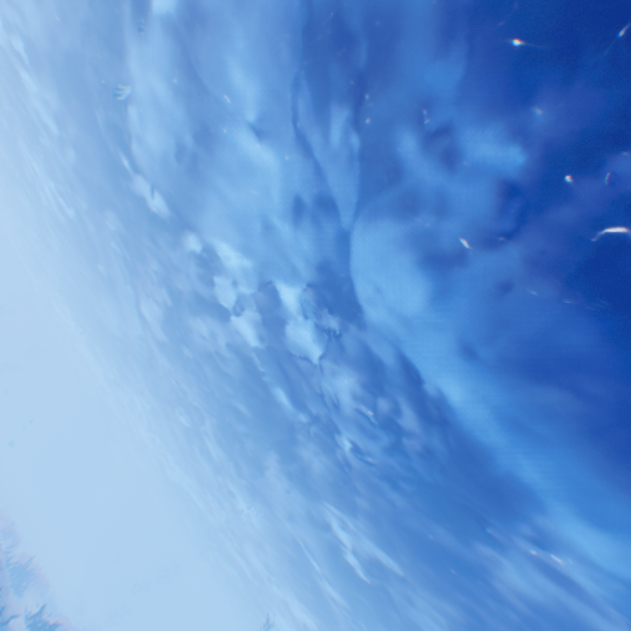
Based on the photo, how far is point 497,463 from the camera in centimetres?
1008

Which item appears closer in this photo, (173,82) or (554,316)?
(554,316)

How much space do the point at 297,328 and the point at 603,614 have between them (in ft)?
30.9

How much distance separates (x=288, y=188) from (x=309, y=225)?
1001mm

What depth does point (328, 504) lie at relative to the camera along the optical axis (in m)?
18.4

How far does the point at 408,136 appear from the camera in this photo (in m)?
8.00

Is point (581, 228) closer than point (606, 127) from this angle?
No

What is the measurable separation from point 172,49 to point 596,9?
10.4m

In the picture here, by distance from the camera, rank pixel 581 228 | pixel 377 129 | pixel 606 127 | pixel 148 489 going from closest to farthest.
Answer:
pixel 606 127 < pixel 581 228 < pixel 377 129 < pixel 148 489

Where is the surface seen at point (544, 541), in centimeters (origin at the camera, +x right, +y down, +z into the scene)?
(477, 471, 1008)

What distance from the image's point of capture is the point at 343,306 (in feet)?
38.3

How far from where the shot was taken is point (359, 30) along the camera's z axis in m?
7.76

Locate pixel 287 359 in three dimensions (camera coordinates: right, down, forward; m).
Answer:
(-0.94, 1.43, 15.41)

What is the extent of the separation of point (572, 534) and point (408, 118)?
8.39m

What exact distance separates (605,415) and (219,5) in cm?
1090

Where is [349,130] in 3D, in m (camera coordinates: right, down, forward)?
(0.63, -3.51, 8.92)

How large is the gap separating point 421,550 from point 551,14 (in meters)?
13.7

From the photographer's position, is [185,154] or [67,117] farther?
[67,117]

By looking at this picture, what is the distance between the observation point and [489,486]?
34.8 feet

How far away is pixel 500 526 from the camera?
11.0 meters

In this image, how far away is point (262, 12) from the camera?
30.2 feet

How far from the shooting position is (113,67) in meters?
15.4

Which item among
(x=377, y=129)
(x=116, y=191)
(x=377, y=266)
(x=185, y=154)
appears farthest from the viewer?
(x=116, y=191)
